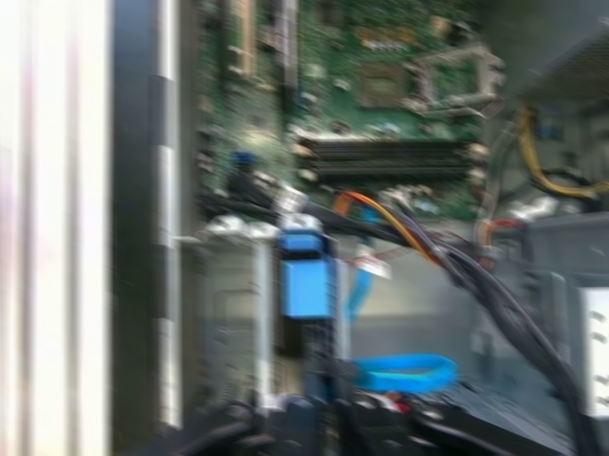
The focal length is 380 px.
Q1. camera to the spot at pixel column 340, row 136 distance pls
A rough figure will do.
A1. The depth of the spot at pixel column 340, row 136 is 33 cm.

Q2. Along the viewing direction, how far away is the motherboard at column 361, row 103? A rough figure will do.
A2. The motherboard at column 361, row 103 lies at roughly 33 cm from the camera.

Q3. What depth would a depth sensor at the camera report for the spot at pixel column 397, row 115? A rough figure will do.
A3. From the viewpoint of this photo, the spot at pixel column 397, row 115 is 33 cm away.

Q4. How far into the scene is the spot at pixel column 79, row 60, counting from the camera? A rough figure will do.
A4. The z-distance from the camera to the spot at pixel column 79, row 60 is 34 cm.

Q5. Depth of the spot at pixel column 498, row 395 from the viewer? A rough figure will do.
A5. The estimated depth of the spot at pixel column 498, row 395 from the camera is 31 cm.

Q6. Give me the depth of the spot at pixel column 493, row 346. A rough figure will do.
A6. From where the picture was taken, the spot at pixel column 493, row 346 is about 28 cm away.

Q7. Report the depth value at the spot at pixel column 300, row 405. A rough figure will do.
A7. The estimated depth of the spot at pixel column 300, row 405 from the camera is 11 cm.

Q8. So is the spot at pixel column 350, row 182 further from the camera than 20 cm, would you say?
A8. Yes.

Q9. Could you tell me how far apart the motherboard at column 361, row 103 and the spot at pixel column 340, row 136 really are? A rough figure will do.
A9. The vector from the motherboard at column 361, row 103 to the spot at pixel column 340, row 136 has a length of 3 cm.

